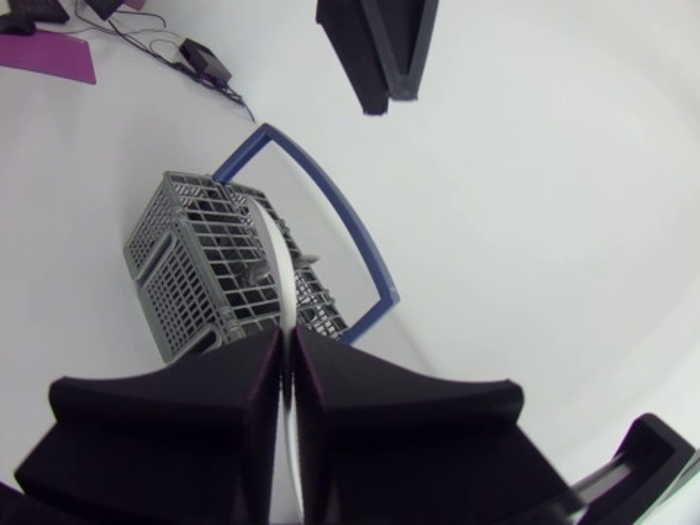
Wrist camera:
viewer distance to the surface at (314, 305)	33.2 cm
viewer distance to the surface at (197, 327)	25.2 cm
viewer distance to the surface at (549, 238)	65.4 cm
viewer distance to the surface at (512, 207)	68.7 cm
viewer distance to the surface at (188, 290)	26.0 cm
